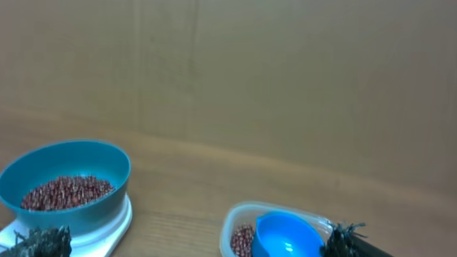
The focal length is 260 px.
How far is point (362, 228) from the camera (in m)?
0.460
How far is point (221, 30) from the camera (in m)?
0.556
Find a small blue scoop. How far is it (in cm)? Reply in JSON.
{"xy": [288, 242], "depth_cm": 36.7}
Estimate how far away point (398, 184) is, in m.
0.597
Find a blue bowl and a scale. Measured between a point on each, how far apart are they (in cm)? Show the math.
Blue bowl: at (73, 158), depth ~ 44.1 cm
Scale: at (93, 245), depth ~ 35.2 cm
Difference across the image ~ 13.2 cm
Depth difference = 44.1 - 35.2 = 8.9 cm
Total distance = sqrt(difference across the image**2 + depth difference**2) = sqrt(13.2**2 + 8.9**2) = 15.9 cm
